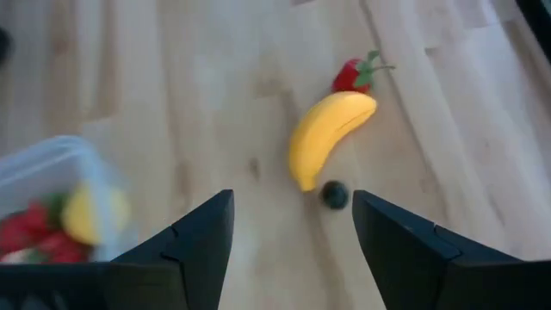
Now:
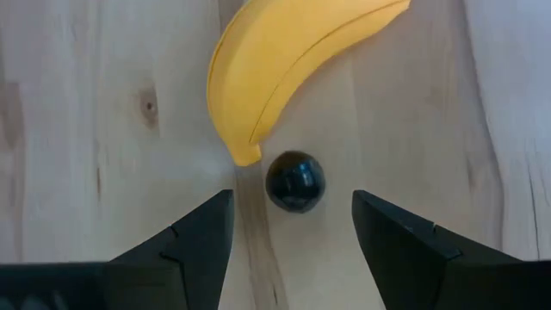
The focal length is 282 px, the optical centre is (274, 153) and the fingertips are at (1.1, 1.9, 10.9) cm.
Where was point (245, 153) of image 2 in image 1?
[309, 183]
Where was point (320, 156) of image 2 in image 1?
[345, 183]
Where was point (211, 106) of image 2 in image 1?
[292, 162]
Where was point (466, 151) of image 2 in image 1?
[419, 179]
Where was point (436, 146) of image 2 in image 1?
[403, 177]
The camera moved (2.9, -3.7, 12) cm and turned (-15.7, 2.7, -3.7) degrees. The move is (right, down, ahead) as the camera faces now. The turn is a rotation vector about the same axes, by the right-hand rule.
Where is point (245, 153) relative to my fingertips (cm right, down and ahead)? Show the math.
In image 1: (309, 183)
Lens distortion: small
With the camera's turn undone = (309, 183) rotated by (15.7, -2.7, 3.7) degrees = (296, 107)
Disparity in x = 296 - 245 = 51 px
Pixels from centre = 296 - 274 = 22 px
Depth = (focal length × move right - pixels from centre × move ahead) / disparity = (282 × 2.9 - 22 × 12) / 51 = (817.8 - 264) / 51 = 553.8 / 51 = 10.9 cm
Right of the camera = (x - centre x) × depth / focal length = (245 - 274) × 10.9 / 282 = -1.1 cm
Down from the camera = (y - centre y) × depth / focal length = (153 - 153) × 10.9 / 282 = 0.0 cm
From the fingertips = (right, down, depth) - fingertips = (-1.1, 0.0, 10.9) - (1.1, 1.9, 10.9) = (-2.2, -1.9, 0.0) cm
Between the fingers? maybe
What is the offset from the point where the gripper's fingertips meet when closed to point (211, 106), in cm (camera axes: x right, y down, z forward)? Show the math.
In image 1: (292, 162)
Lens distortion: small
With the camera's turn undone = (292, 162) rotated by (15.7, -2.7, 3.7) degrees = (281, 84)
Disparity in x = 281 - 211 = 70 px
Pixels from centre = 281 - 274 = 7 px
Depth = (focal length × move right - pixels from centre × move ahead) / disparity = (282 × 2.9 - 7 × 12) / 70 = (817.8 - 84) / 70 = 733.8 / 70 = 10.5 cm
Right of the camera = (x - centre x) × depth / focal length = (211 - 274) × 10.5 / 282 = -2.3 cm
Down from the camera = (y - centre y) × depth / focal length = (106 - 153) × 10.5 / 282 = -1.8 cm
From the fingertips = (right, down, depth) - fingertips = (-2.3, -1.8, 10.5) - (1.1, 1.9, 10.9) = (-3.4, -3.7, -0.4) cm
Between the fingers? no
